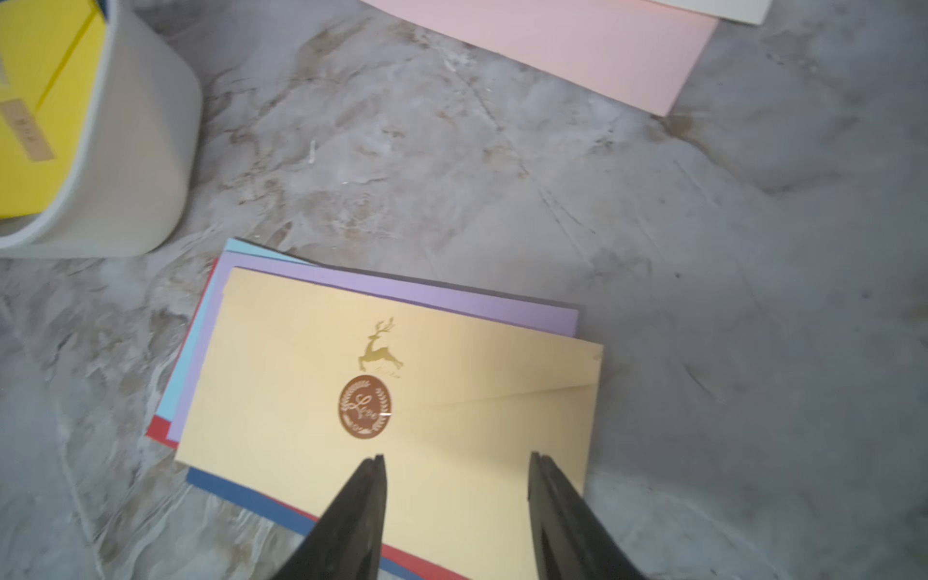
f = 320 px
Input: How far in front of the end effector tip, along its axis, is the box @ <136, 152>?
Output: ~13.7 cm
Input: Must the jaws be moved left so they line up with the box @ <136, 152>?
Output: yes
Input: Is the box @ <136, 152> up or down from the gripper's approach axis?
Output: up
